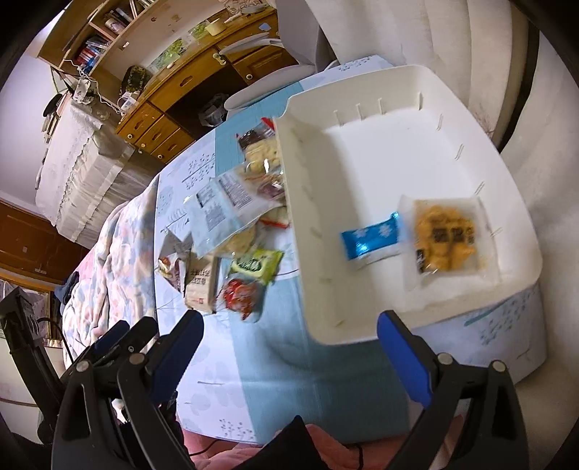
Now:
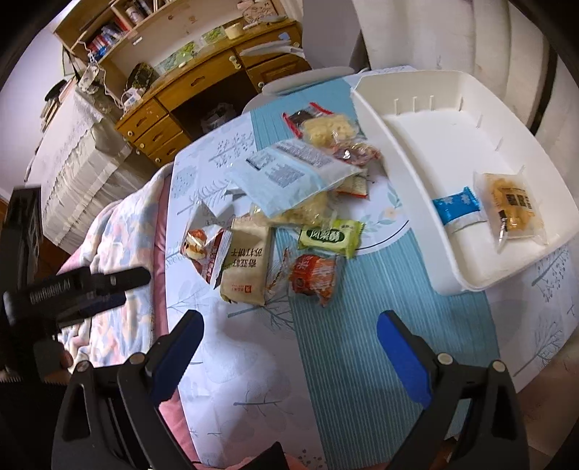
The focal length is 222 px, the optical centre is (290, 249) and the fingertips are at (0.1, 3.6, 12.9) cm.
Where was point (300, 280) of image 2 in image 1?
[226, 301]
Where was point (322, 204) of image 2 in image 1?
[244, 238]
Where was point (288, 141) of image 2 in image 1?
[228, 174]
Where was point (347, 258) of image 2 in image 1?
[265, 283]
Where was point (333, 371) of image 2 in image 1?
[255, 367]
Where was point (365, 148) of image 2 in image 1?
[282, 182]
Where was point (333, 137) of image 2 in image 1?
[264, 167]
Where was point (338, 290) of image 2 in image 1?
[259, 308]
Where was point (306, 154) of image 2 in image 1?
[234, 192]
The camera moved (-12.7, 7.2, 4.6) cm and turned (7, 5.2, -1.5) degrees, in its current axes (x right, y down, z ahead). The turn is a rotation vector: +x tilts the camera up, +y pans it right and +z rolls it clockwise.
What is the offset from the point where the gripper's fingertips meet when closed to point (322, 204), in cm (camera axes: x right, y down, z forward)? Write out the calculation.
Same point in image 1: (244, 238)
Lens distortion: small
With the camera's turn undone = (244, 238) rotated by (-7, -5.2, 1.5) degrees = (222, 264)
Disparity in x = 222 - 322 = -100 px
Pixels from centre = 222 - 290 = -68 px
Depth = (focal length · move right - pixels from centre · move ahead) / disparity = (222 · (-12.7) - (-68) · 4.6) / (-100) = (-2819.4 - (-312.8)) / (-100) = -2506.6 / (-100) = 25.1 cm
Right of the camera = (x - centre x) · depth / focal length = (322 - 290) · 25.1 / 222 = 3.6 cm
Down from the camera = (y - centre y) · depth / focal length = (204 - 249) · 25.1 / 222 = -5.1 cm
Offset = (right, down, depth) - fingertips = (3.6, -5.1, 25.1) - (0.1, 3.6, 12.9) = (3.5, -8.7, 12.2) cm
Between the fingers? no
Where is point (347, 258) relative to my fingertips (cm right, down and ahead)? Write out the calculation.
Same point in image 1: (265, 283)
Lens distortion: small
With the camera's turn undone = (265, 283) rotated by (-7, -5.2, 1.5) degrees = (242, 311)
Disparity in x = 242 - 347 = -105 px
Pixels from centre = 242 - 290 = -48 px
Depth = (focal length · move right - pixels from centre · move ahead) / disparity = (222 · (-12.7) - (-48) · 4.6) / (-105) = (-2819.4 - (-220.8)) / (-105) = -2598.6 / (-105) = 24.7 cm
Right of the camera ≈ 6.5 cm
Down from the camera ≈ 1.1 cm
Offset = (right, down, depth) - fingertips = (6.5, 1.1, 24.7) - (0.1, 3.6, 12.9) = (6.4, -2.5, 11.8) cm
Between the fingers? no
